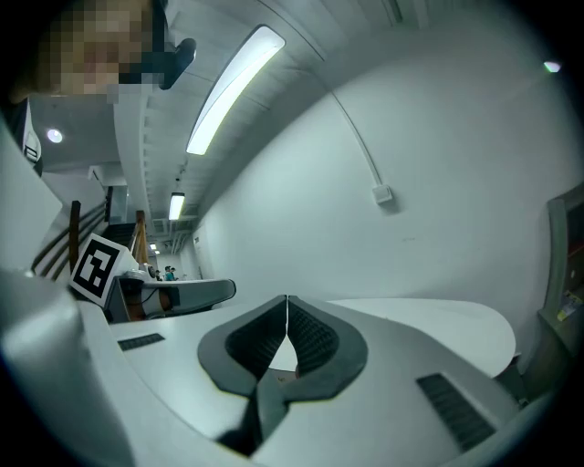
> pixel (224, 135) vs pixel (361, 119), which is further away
pixel (224, 135)
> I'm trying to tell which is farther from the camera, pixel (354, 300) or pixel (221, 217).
pixel (221, 217)
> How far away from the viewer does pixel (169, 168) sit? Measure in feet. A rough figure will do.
5
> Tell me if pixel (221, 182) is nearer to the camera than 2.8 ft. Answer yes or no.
No.
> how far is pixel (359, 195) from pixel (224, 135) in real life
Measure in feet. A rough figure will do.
5
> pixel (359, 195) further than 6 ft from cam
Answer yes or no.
No.
